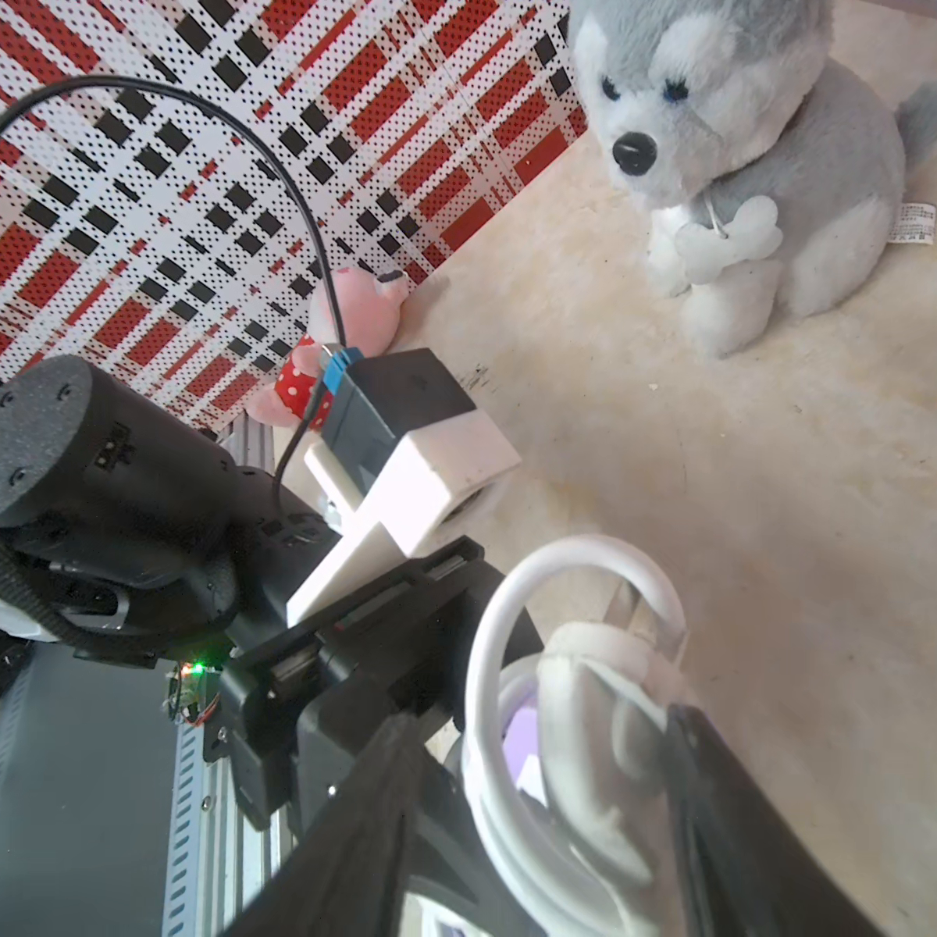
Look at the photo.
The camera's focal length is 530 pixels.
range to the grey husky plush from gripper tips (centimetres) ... 27.7
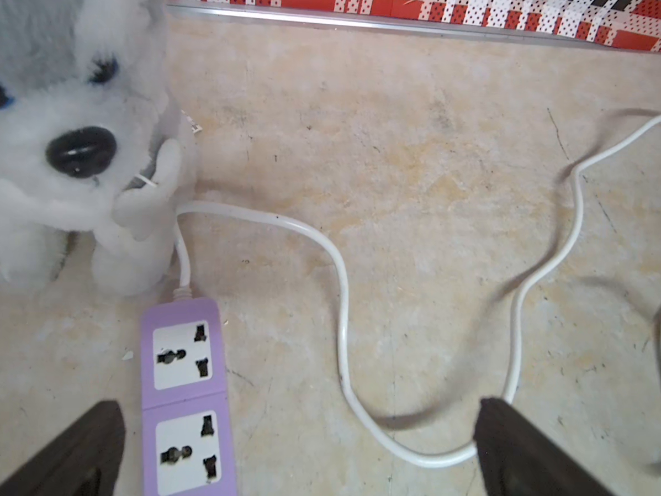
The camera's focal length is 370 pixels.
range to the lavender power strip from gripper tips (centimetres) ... 15.3
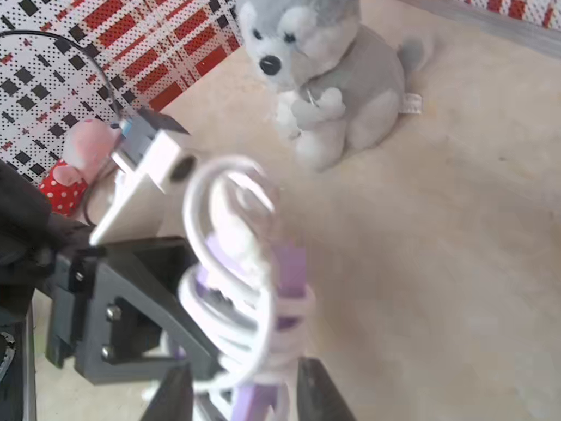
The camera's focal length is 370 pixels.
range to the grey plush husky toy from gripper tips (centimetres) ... 32.3
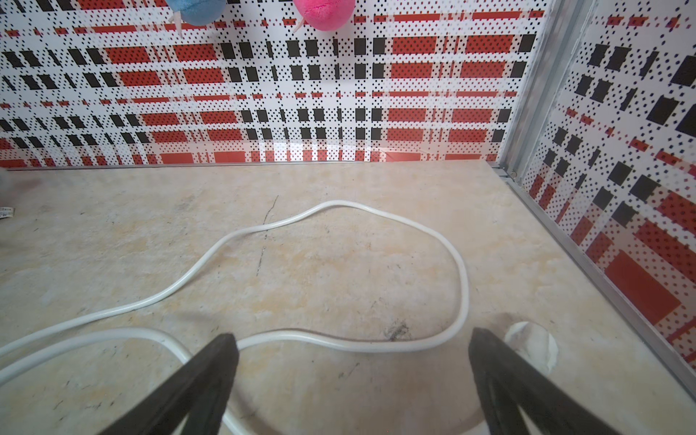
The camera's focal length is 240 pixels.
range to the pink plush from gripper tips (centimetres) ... 32.8
